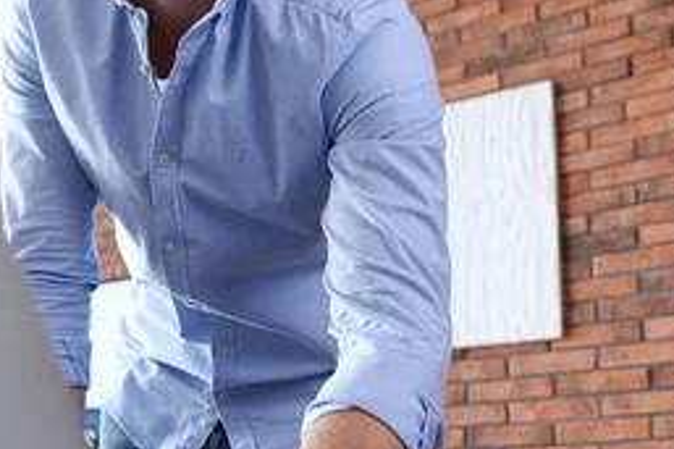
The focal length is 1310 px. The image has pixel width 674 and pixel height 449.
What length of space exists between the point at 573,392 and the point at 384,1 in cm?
243

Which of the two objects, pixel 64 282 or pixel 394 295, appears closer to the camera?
pixel 394 295

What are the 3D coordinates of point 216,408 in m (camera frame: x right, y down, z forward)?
(-0.12, 0.19, 1.33)

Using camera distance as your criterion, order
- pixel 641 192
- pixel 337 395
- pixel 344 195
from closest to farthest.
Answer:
1. pixel 337 395
2. pixel 344 195
3. pixel 641 192

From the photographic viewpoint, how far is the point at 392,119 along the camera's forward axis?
3.94ft

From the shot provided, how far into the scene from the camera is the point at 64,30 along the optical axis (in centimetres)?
138

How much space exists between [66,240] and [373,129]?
1.32ft

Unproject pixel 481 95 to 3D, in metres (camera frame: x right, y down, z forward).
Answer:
(0.42, -0.38, 3.90)

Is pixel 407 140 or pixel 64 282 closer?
pixel 407 140

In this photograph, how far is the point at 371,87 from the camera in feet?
4.01

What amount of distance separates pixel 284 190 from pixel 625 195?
2411 millimetres

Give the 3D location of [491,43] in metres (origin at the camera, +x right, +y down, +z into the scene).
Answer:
(0.45, -0.54, 3.91)

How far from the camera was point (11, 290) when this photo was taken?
0.41 m

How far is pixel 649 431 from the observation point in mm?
3421

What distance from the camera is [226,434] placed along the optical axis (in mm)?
1322

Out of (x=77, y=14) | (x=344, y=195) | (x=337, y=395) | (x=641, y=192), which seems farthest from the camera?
(x=641, y=192)

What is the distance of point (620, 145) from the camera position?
11.8ft

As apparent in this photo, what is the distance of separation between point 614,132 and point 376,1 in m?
2.44

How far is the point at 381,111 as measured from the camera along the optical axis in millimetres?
1207

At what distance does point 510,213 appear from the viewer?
3.76 meters

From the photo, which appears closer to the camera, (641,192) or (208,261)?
(208,261)

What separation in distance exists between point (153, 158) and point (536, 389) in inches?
97.2

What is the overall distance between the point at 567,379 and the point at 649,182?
1.83 feet
